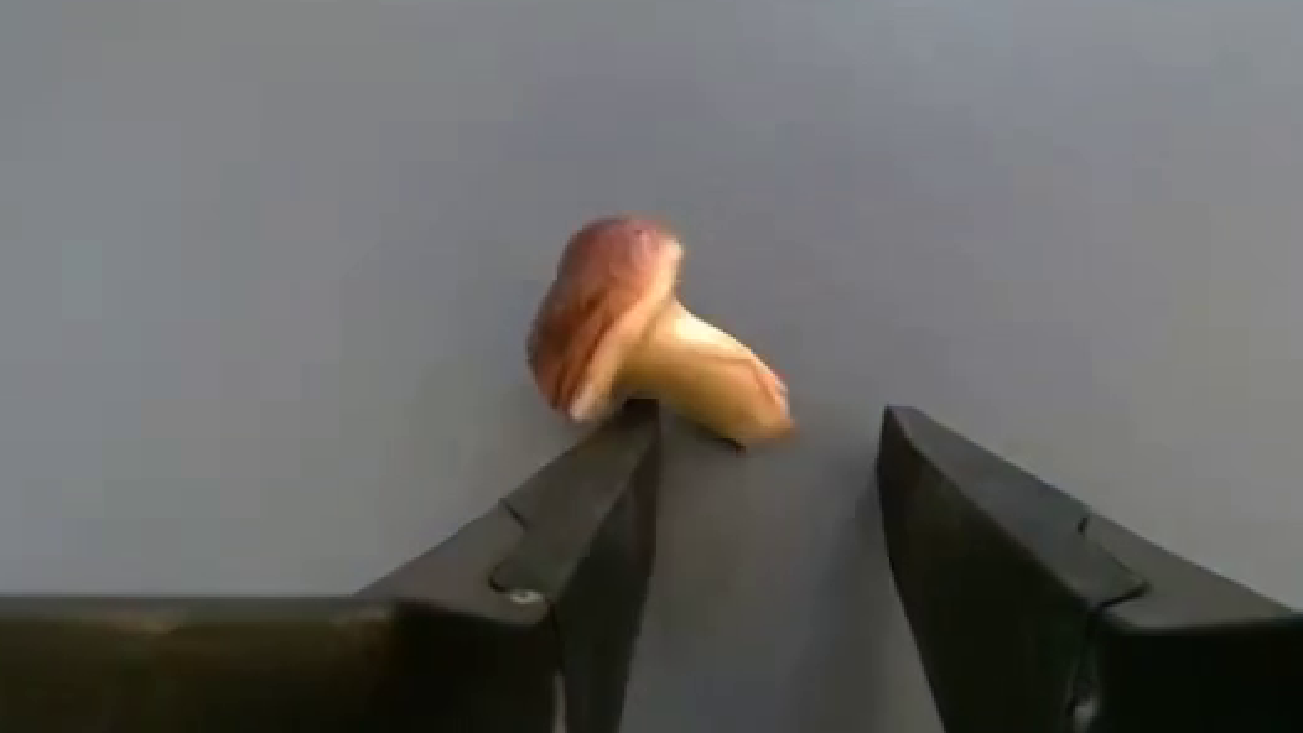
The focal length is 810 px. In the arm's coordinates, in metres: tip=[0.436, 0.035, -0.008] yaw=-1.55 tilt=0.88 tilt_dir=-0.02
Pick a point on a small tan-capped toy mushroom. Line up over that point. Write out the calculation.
Small tan-capped toy mushroom: at (615, 342)
Spot straight below the gripper: (777, 437)
Gap right in the image ≈ -0.022 m
Gap up in the image ≈ 0.005 m
Image right, in the arm's axes = (cos(yaw), sin(yaw)) = (cos(-1.55), sin(-1.55)) = (0.021, -1.000)
Image up, in the arm's axes = (-sin(yaw), cos(yaw)) = (1.000, 0.021)
Move = gap right × image right + gap up × image up = -0.022 × (0.021, -1.000) + 0.005 × (1.000, 0.021) = (0.005, 0.022) m
Target = tip + move = (0.436, 0.035) + (0.005, 0.022) = (0.441, 0.057) m
Length of the move = √(0.005² + 0.022²) = 0.023 m
Lined up to begin with (within 0.02 m)? 0.023 ≥ 0.02, so no
